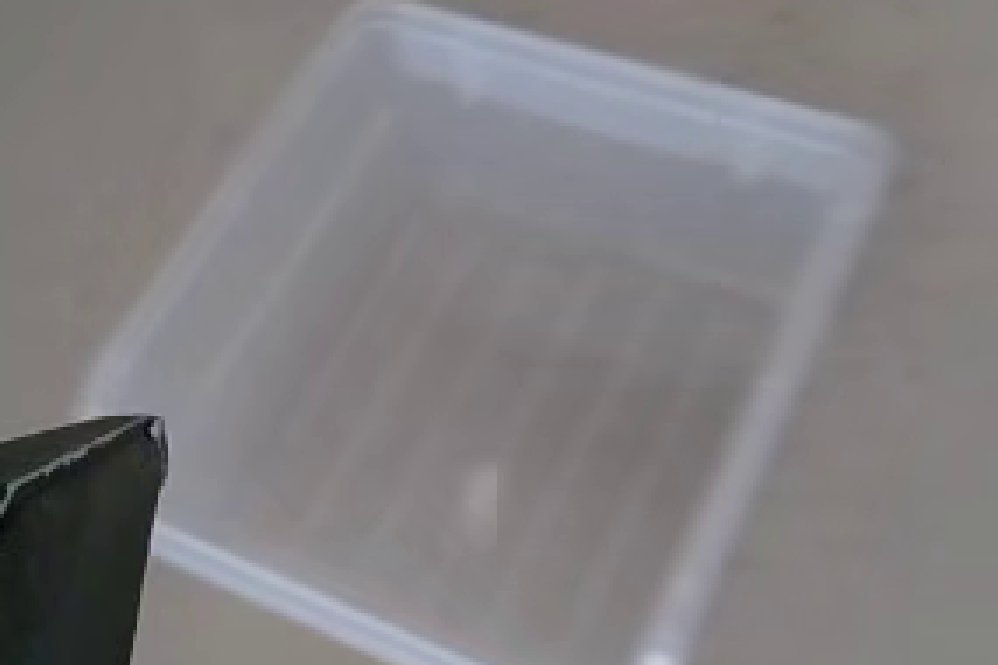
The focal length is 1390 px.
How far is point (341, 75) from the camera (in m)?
0.305
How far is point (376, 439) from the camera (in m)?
0.261
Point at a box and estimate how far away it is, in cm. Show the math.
Location: (499, 386)
Edges: (197, 225), (768, 456)
Apparent size = √((768 - 197)² + (456 - 225)²) = 616 px
Physical size ≈ 12.6 cm
Distance = focal length · physical size / apparent size = 1390 · 12.6 / 616 = 28.4 cm
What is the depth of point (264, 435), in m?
0.264
